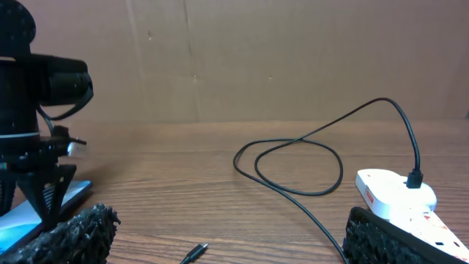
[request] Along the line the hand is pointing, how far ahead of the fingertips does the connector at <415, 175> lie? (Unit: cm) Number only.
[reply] 16.0
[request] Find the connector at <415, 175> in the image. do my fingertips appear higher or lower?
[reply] lower
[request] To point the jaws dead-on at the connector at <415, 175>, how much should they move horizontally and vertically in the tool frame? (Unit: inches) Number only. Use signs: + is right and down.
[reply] 8.4, 3.6
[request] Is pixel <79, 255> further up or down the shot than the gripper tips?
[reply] down
